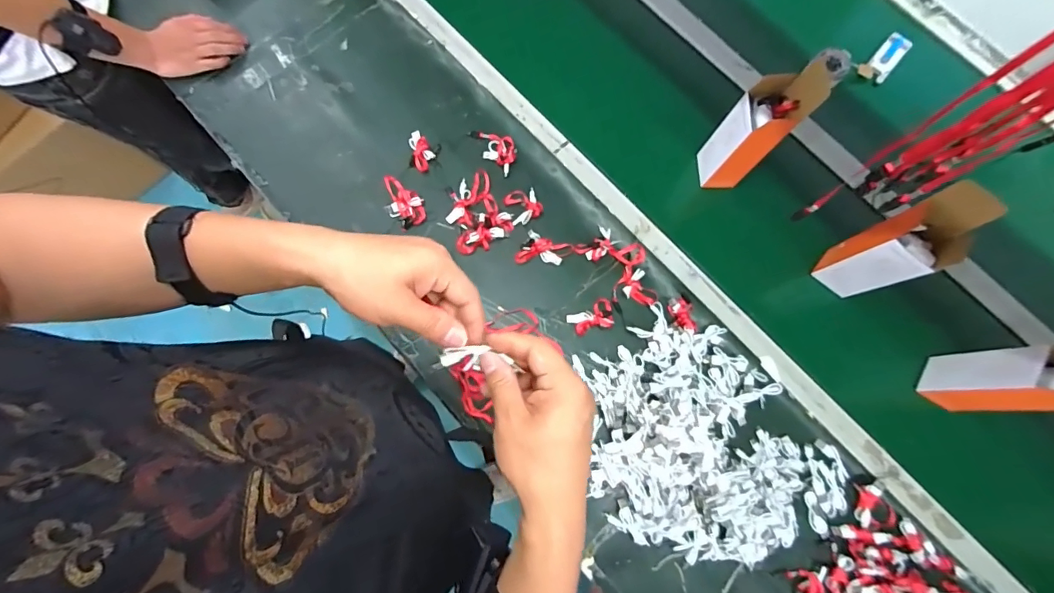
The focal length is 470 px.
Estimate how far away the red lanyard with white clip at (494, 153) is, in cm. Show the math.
Endpoints: (469, 133), (510, 168)
Physical size ~ 9.2 cm
Apparent size = sqrt((510 - 469)**2 + (168 - 133)**2) = 54 px
Depth = focal length * physical size / apparent size = 470 * 9.2 / 54 = 80.1 cm
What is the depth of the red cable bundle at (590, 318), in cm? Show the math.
Endpoints: (566, 320), (613, 308)
Physical size ~ 7.6 cm
Apparent size = sqrt((613 - 566)**2 + (320 - 308)**2) = 49 px
Depth = focal length * physical size / apparent size = 470 * 7.6 / 49 = 72.9 cm
